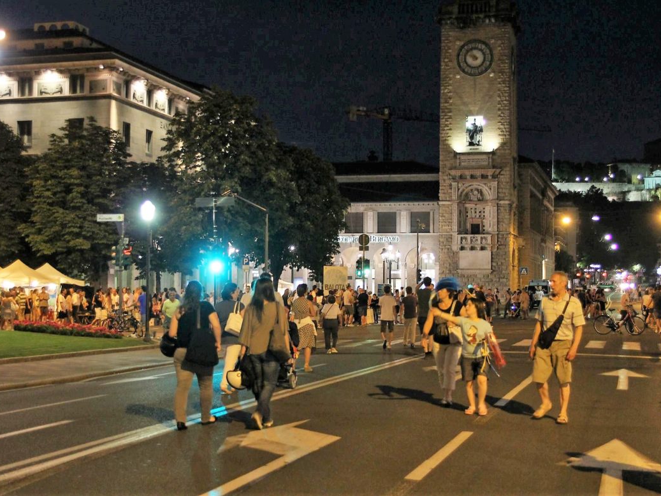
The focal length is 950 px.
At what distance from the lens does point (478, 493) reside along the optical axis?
8.12 m

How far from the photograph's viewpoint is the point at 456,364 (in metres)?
14.0

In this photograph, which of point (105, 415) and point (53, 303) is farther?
point (53, 303)

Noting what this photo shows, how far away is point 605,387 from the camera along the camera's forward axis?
17063 mm

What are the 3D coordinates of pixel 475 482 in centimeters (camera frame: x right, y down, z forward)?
(130, 210, 854)

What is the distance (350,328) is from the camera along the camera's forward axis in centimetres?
4402

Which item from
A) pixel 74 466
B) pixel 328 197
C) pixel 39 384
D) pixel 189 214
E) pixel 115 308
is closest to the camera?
pixel 74 466

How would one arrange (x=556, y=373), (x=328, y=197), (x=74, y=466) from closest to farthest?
(x=74, y=466) → (x=556, y=373) → (x=328, y=197)

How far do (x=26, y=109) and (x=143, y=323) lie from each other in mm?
40337

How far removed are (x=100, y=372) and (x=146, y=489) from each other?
1311 cm

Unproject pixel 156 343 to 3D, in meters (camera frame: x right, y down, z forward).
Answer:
(-5.54, 3.05, 30.29)

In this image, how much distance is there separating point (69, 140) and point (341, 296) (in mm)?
21872

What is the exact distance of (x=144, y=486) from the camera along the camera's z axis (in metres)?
8.32

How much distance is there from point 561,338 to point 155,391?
23.7 ft

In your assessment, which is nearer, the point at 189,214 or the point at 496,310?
the point at 189,214

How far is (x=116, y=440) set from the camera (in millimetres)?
10776

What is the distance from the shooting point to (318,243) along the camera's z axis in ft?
209

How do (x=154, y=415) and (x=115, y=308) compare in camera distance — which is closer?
(x=154, y=415)

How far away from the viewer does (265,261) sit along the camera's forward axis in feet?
162

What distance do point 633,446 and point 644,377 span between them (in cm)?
897

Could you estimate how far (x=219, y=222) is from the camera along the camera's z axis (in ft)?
167

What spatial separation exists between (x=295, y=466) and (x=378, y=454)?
3.56 feet

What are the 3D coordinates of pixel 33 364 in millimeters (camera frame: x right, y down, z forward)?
(-7246, 2838, 23170)
